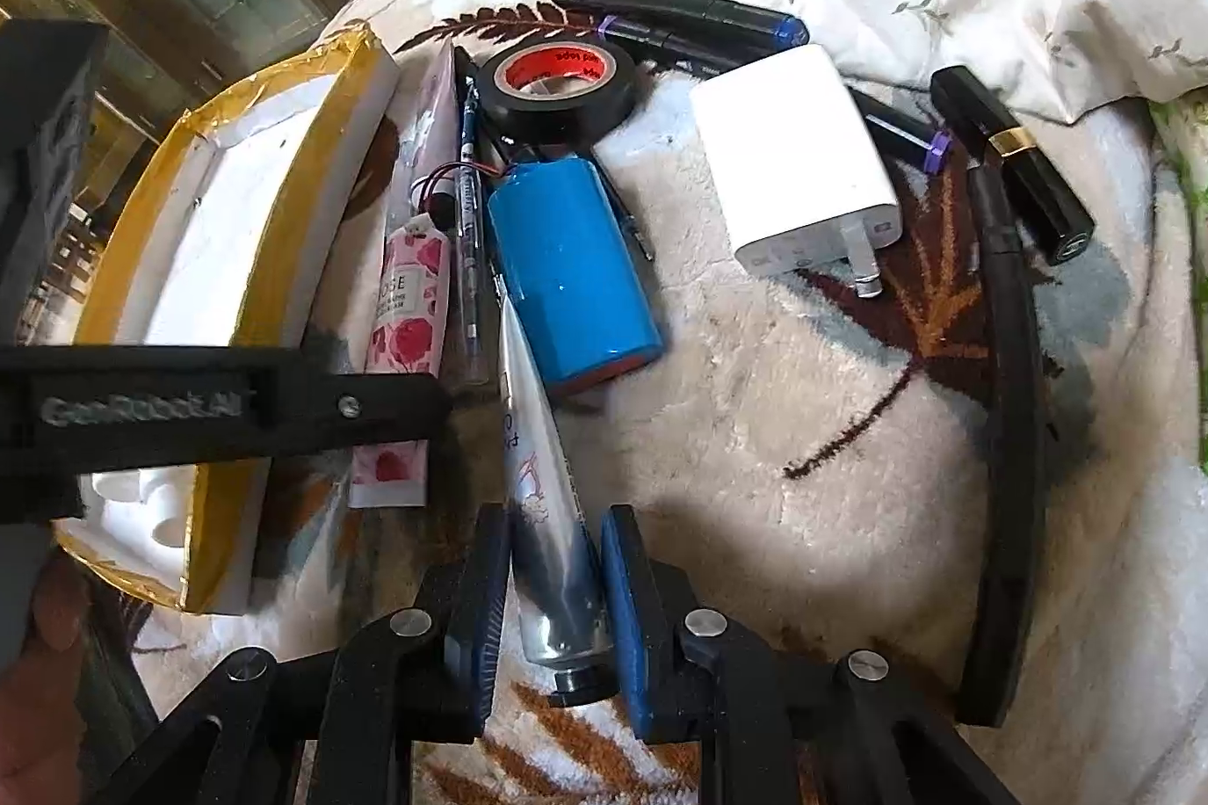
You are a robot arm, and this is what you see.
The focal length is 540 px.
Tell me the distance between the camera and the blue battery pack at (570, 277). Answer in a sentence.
The blue battery pack at (570, 277) sits 5.7 inches from the camera.

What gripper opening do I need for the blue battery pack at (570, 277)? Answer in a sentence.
The blue battery pack at (570, 277) has a width of 1.4 inches.

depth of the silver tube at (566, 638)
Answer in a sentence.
In camera coordinates, the silver tube at (566, 638) has a depth of 4.2 inches.

